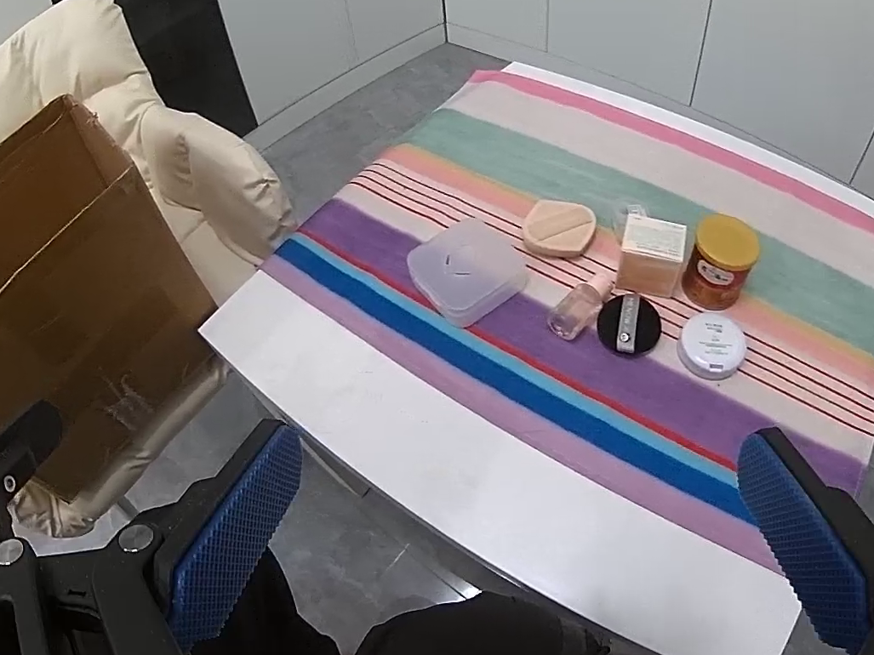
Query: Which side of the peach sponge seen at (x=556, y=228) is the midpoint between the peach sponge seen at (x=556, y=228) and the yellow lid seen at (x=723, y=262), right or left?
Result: right
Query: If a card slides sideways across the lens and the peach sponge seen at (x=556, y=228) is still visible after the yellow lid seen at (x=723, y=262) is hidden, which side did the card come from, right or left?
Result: right
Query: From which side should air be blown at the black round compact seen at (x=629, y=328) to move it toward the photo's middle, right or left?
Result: right
